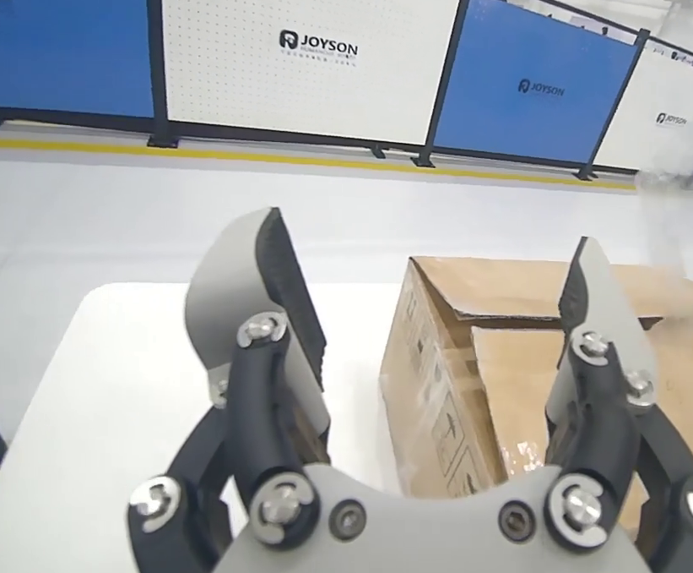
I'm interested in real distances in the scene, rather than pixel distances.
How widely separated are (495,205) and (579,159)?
112.1 centimetres

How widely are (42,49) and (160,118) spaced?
514 millimetres

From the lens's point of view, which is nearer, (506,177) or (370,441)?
(370,441)

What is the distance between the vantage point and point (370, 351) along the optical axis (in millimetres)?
488

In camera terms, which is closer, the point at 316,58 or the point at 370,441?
the point at 370,441

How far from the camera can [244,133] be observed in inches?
87.23

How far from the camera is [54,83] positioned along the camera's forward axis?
6.296ft

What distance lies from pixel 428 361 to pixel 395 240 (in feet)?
4.924

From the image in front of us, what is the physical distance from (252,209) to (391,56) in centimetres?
112.5

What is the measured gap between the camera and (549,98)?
2.343 m

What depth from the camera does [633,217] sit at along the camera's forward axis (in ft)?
7.692

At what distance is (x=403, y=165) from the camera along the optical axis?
2442mm

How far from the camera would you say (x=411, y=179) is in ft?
7.563

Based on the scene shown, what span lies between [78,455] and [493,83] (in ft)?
8.361

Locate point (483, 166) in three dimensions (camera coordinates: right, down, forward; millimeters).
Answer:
(941, -830, 2643)

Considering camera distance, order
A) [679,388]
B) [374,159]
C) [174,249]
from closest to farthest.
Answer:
[679,388], [174,249], [374,159]

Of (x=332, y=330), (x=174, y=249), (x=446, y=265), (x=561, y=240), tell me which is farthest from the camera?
(x=561, y=240)

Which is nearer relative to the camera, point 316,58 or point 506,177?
point 316,58

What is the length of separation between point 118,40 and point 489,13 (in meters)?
1.842

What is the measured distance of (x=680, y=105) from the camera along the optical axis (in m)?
2.484

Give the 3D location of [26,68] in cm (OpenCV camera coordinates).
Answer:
(-139.8, -94.0, 186.3)

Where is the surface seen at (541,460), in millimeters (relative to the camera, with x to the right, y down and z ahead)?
(102, 93, 207)

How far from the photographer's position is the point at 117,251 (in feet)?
4.868
